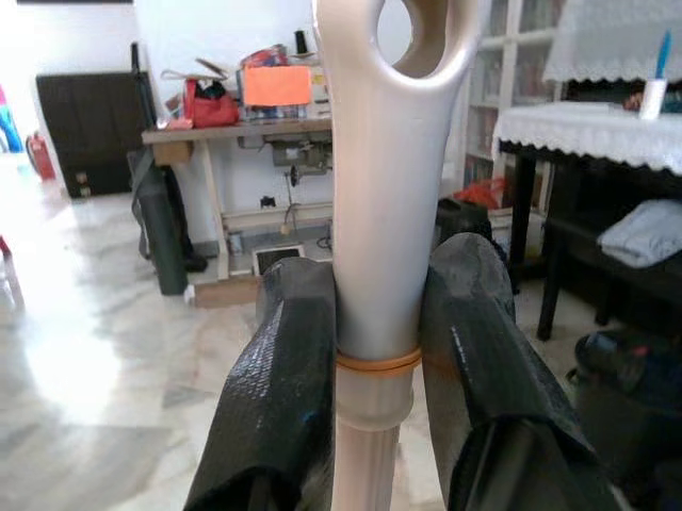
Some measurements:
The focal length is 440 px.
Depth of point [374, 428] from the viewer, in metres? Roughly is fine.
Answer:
0.10
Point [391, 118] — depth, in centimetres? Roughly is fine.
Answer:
8
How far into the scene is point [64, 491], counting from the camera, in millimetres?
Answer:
1027
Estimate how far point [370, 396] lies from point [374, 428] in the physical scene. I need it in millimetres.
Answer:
11
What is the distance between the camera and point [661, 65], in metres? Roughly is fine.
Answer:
1.17
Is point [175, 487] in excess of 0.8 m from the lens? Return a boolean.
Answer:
True
